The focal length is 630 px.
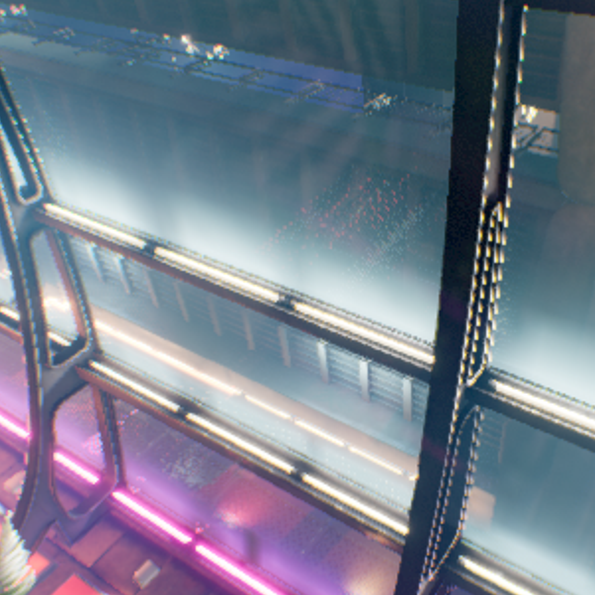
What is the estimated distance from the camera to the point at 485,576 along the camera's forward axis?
7.32 meters

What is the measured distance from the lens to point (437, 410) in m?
5.93

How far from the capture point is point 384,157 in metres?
16.9

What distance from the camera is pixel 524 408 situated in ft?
18.9

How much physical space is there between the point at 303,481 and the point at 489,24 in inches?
263

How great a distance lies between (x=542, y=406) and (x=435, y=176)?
1080 centimetres

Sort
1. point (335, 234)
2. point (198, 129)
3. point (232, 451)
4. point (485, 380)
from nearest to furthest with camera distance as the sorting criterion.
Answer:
point (485, 380)
point (232, 451)
point (335, 234)
point (198, 129)

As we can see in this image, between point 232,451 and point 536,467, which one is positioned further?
point 536,467

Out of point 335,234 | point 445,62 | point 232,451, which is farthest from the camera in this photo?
point 335,234

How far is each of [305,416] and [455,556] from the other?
49.5 feet

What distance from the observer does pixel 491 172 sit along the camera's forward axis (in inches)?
193

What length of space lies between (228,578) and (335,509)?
374 cm

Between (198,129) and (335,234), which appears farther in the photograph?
(198,129)

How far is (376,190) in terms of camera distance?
1735cm

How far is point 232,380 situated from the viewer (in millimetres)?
24615

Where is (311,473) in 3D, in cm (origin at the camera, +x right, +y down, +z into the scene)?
(24, 259, 907)

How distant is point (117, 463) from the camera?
42.5 ft

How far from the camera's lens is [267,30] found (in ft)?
55.8

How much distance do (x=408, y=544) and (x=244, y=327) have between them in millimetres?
18430

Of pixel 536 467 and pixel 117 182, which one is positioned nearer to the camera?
pixel 536 467

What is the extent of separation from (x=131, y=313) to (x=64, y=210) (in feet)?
59.3

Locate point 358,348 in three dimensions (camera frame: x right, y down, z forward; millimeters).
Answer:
(705, 589, 6890)

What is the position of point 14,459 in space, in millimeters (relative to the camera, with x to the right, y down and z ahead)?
(-6380, 3839, 15452)
